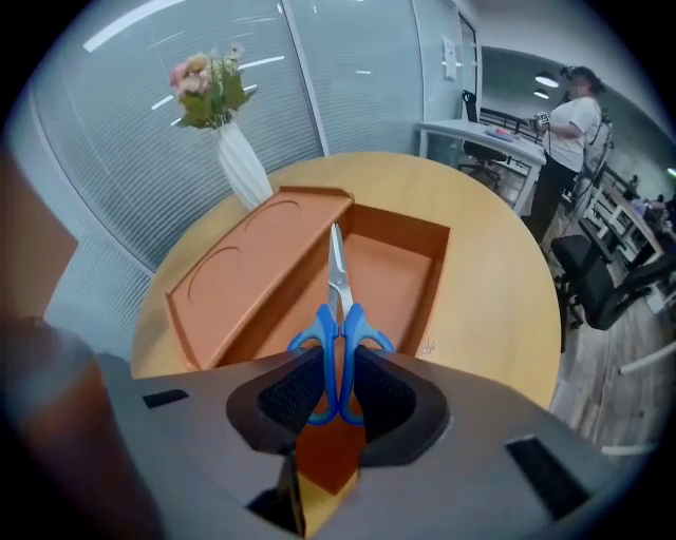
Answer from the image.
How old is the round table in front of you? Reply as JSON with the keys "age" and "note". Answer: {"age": null, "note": "The table's age can't be told from the photo."}
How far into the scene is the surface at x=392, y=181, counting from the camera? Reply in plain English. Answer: Roughly 358 mm.
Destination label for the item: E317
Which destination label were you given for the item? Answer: The destination label I was given is E317.
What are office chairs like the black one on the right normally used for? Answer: They are normally used for sitting on while working at a desk.
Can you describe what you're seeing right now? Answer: My gripper is holding blue-handled scissors over an open orange-brown box on a round wooden table, with a vase of flowers beside it and a person standing in the office behind.
